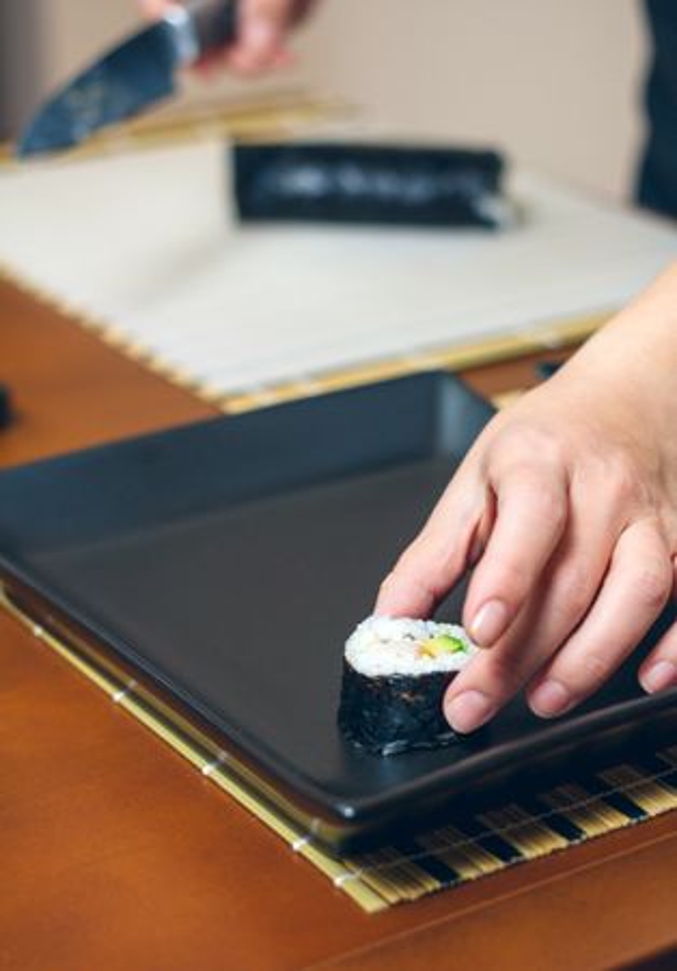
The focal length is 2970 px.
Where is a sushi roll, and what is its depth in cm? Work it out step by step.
Position in the image: (399, 682)
Endpoints: (367, 749), (430, 622)
Size in the image = √((430 − 367)² + (749 − 622)²) = 142 px
True size ≈ 5.0 cm
Depth = focal length × true size ÷ size in the image = 2970 × 5.0 ÷ 142 = 104.6 cm
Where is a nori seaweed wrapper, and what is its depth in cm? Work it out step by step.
Position in the image: (369, 184)
Endpoints: (236, 180), (499, 188)
Size in the image = √((499 − 236)² + (188 − 180)²) = 263 px
True size ≈ 15.2 cm
Depth = focal length × true size ÷ size in the image = 2970 × 15.2 ÷ 263 = 171.7 cm
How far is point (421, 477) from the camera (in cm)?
132.3
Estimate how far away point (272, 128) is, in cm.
198.8
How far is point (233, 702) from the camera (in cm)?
110.8
